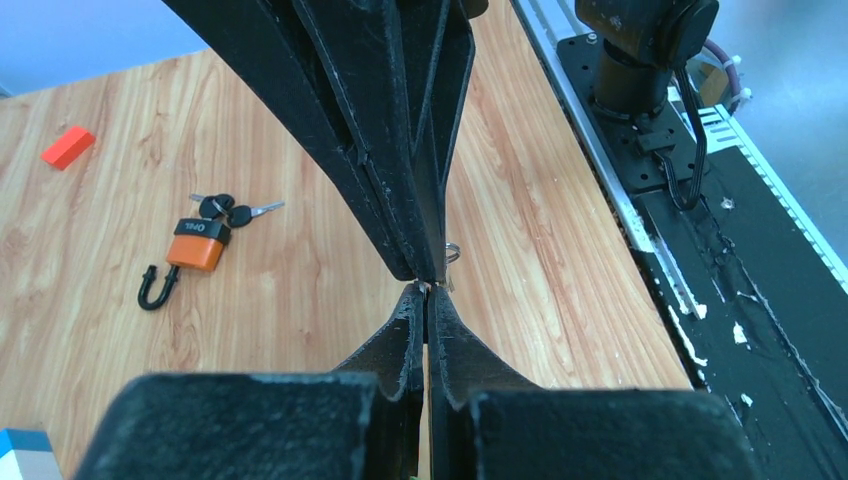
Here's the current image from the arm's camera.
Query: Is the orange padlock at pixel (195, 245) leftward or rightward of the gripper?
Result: left
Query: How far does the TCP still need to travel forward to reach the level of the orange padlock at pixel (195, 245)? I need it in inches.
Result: 6.0in
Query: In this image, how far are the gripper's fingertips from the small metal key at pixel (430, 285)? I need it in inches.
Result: 0.6in
